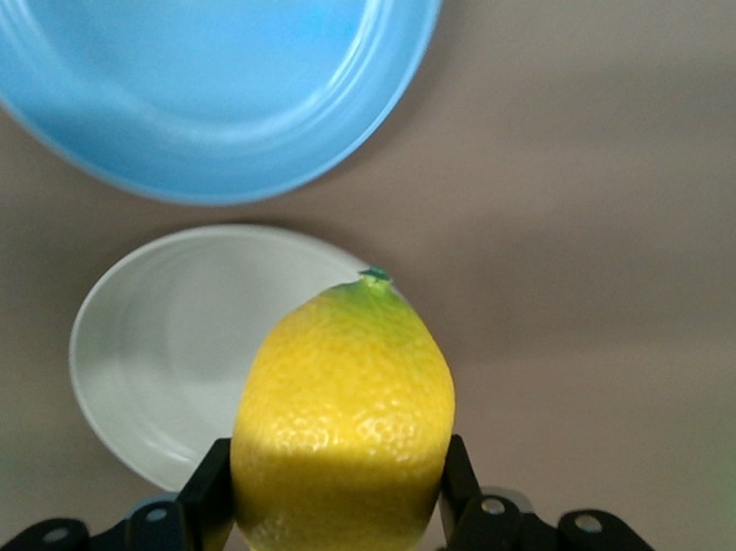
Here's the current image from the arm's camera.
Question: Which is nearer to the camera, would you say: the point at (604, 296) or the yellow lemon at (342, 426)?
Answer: The yellow lemon at (342, 426).

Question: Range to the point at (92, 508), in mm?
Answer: 366mm.

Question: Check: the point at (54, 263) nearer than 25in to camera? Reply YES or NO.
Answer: YES.

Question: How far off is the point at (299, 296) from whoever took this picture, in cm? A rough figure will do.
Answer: 27cm.

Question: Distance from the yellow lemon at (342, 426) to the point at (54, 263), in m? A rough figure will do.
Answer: 0.23m.

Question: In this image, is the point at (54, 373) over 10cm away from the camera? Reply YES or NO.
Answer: YES.

